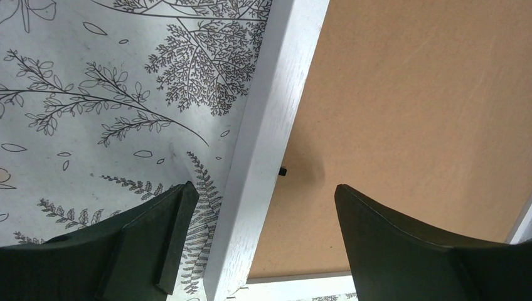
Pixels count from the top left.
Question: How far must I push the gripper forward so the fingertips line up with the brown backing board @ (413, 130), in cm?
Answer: It's 5.1 cm.

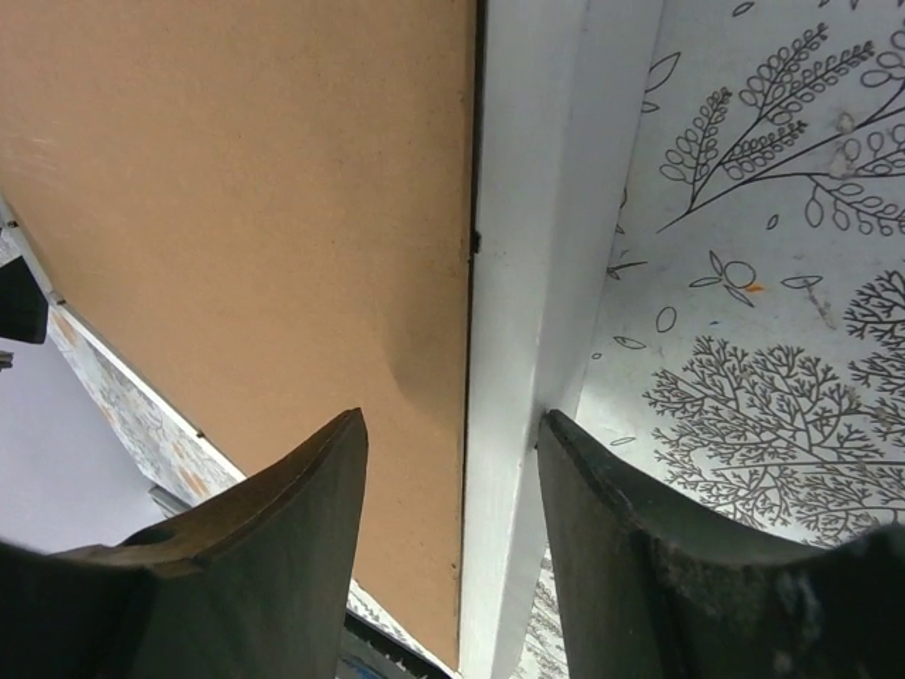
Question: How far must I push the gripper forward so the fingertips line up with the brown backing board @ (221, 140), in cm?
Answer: It's 6.9 cm.

